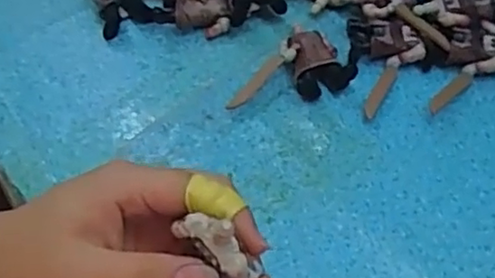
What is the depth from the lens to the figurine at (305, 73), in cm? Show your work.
Edge pixels: (226, 108), (358, 47)
True size across the line of sight ≈ 9.1 cm
Size in pixels = √((358 - 226)² + (108 - 47)²) = 145 px
Focal length ≈ 620 px
Depth = focal length × true size / size in pixels = 620 × 9.1 / 145 = 38.9 cm
